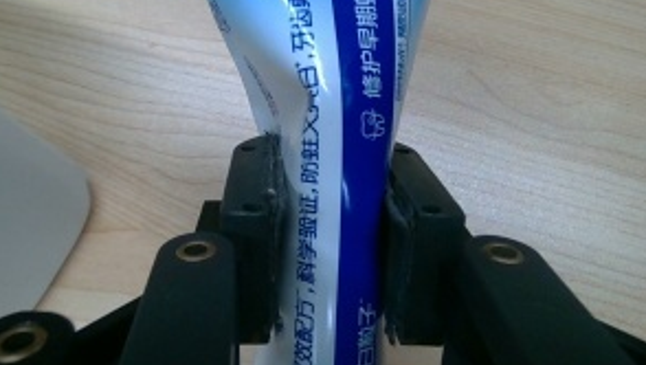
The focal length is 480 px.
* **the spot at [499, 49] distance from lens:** 7.3 in
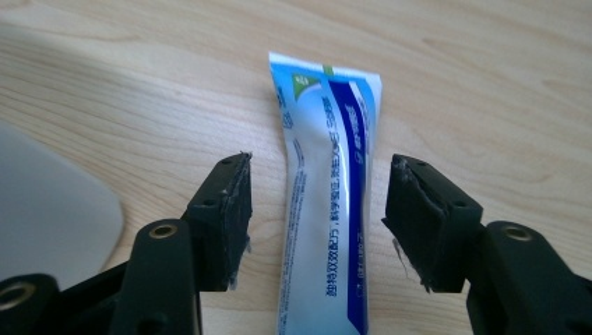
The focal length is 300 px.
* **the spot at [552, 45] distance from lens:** 7.4 in
